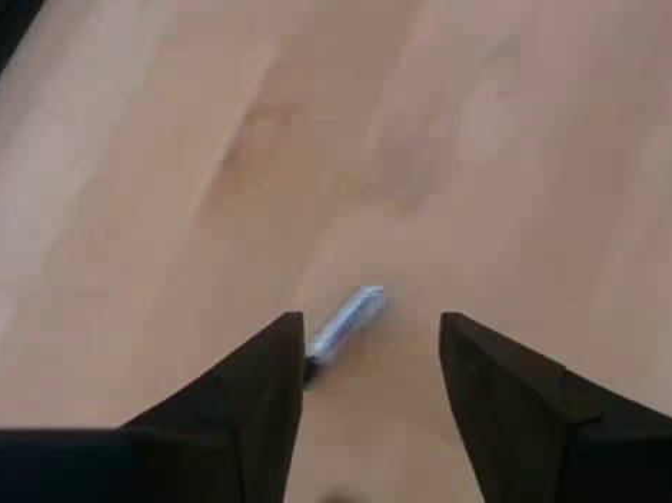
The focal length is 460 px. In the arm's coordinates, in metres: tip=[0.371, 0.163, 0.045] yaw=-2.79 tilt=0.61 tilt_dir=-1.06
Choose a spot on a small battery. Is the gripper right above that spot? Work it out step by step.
Small battery: pixel (358, 310)
Spot straight below the gripper: (389, 344)
Error right in the picture ≈ -0.011 m
Error up in the picture ≈ 0.011 m
Picture right, in the arm's axes = (cos(yaw), sin(yaw)) = (cos(-2.79), sin(-2.79)) = (-0.939, -0.344)
Picture up, in the arm's axes = (-sin(yaw), cos(yaw)) = (0.344, -0.939)
Move = error right × picture right + error up × picture up = -0.011 × (-0.939, -0.344) + 0.011 × (0.344, -0.939) = (0.014, -0.007) m
New position = tip + move = (0.371, 0.163) + (0.014, -0.007) = (0.385, 0.156) m
Length of the move = √(0.014² + (-0.007)²) = 0.016 m
Lined up (within 0.02 m)? 0.016 < 0.02, so yes
